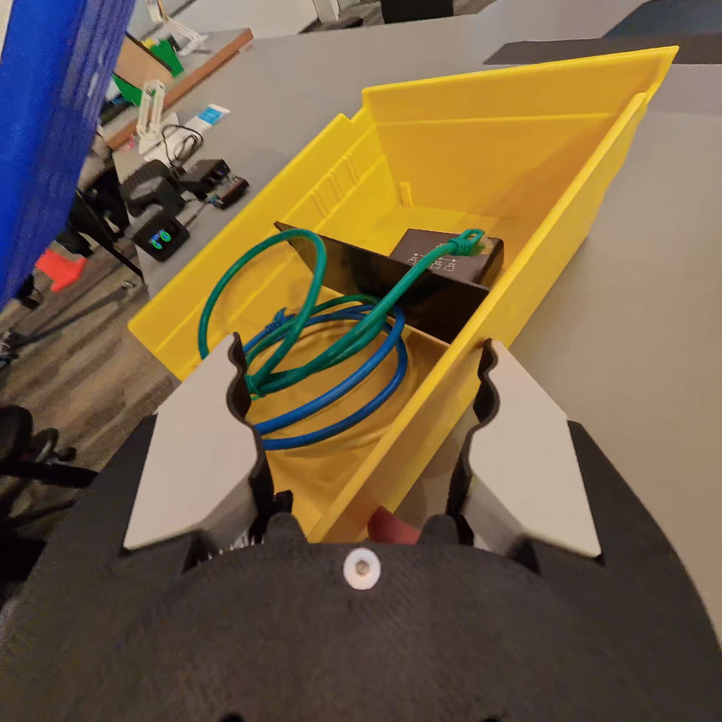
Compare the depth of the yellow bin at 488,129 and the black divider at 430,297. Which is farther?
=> yellow bin
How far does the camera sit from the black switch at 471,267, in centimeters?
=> 21.4
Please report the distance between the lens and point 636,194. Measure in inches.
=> 9.1
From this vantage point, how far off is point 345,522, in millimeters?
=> 113
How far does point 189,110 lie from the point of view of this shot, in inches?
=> 42.5
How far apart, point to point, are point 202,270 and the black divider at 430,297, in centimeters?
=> 16.8
